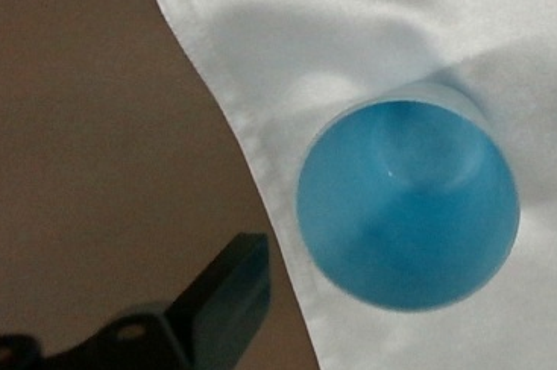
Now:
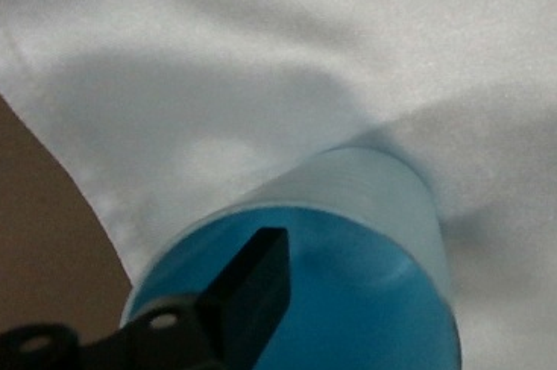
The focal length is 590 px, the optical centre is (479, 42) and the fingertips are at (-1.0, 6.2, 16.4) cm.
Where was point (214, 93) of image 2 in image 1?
[325, 38]
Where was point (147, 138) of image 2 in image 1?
[274, 72]
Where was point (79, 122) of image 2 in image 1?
[228, 57]
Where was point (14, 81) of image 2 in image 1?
[185, 24]
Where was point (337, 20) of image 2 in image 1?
out of view
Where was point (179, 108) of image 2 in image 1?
[299, 49]
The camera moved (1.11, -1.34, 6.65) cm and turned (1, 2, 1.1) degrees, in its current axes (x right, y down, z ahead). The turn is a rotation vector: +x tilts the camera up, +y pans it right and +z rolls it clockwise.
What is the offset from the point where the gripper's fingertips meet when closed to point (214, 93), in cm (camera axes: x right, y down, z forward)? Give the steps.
Match in image 1: (325, 38)
Lens distortion: small
With the camera's turn undone = (325, 38) rotated by (-1, -2, -1.1) degrees = (303, 51)
Parallax in x = 303 - 214 = 89 px
Pixels from centre = 303 - 479 = -176 px
Depth = (focal length × move right - pixels from centre × move ahead) / parallax = (590 × 1.11 - (-176) × 6.65) / 89 = (654.9 - (-1170.4)) / 89 = 1825.3 / 89 = 20.5 cm
Right of the camera = (x - centre x) × depth / focal length = (214 - 479) × 20.5 / 590 = -9.2 cm
Down from the camera = (y - centre y) × depth / focal length = (93 - 42) × 20.5 / 590 = 1.8 cm
From the fingertips = (right, down, depth) - fingertips = (-9.2, 1.8, 20.5) - (-1.0, 6.2, 16.4) = (-8.2, -4.4, 4.1) cm
Between the fingers? no
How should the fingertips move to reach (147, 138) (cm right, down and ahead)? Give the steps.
Match in image 1: (274, 72)
Lens distortion: small
With the camera's turn undone = (274, 72) rotated by (-1, -2, -1.1) degrees = (251, 87)
Parallax in x = 251 - 147 = 104 px
Pixels from centre = 251 - 479 = -228 px
Depth = (focal length × move right - pixels from centre × move ahead) / parallax = (590 × 1.11 - (-228) × 6.65) / 104 = (654.9 - (-1516.2)) / 104 = 2171.1 / 104 = 20.9 cm
Right of the camera = (x - centre x) × depth / focal length = (147 - 479) × 20.9 / 590 = -11.8 cm
Down from the camera = (y - centre y) × depth / focal length = (138 - 42) × 20.9 / 590 = 3.4 cm
From the fingertips = (right, down, depth) - fingertips = (-11.8, 3.4, 20.9) - (-1.0, 6.2, 16.4) = (-10.8, -2.8, 4.5) cm
Between the fingers? no
